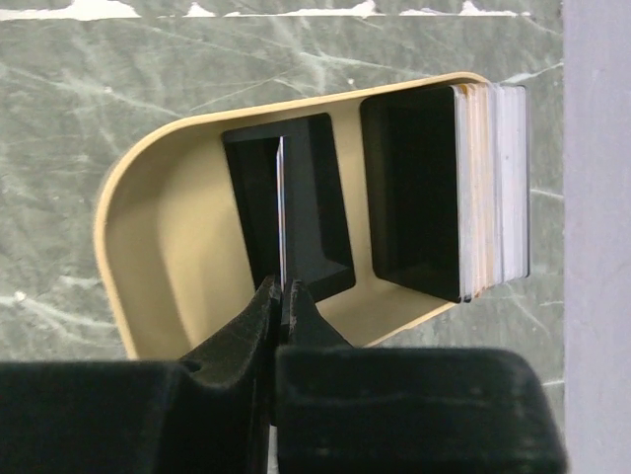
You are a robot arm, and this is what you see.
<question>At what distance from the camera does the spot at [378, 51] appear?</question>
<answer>~212 mm.</answer>
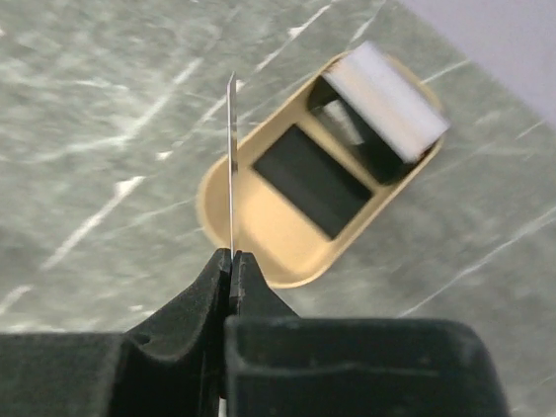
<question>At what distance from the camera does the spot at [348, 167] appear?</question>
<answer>~341 mm.</answer>
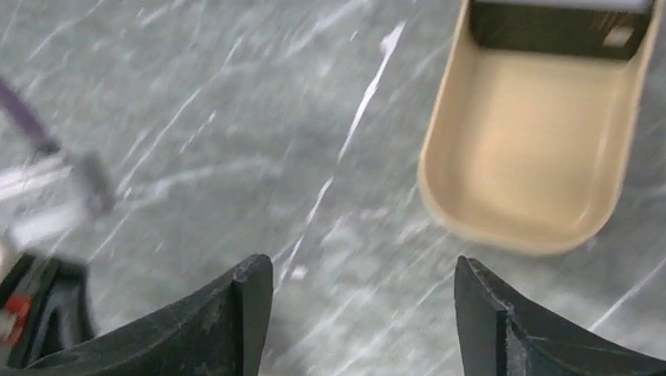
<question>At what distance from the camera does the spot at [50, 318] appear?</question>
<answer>~235 mm.</answer>
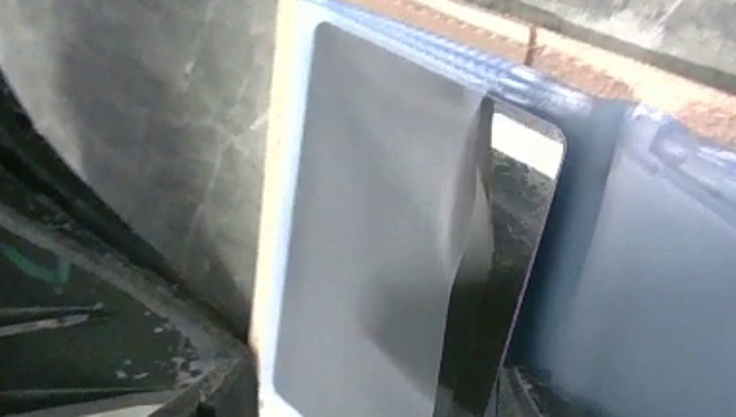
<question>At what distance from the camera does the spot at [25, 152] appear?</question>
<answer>~200 mm.</answer>
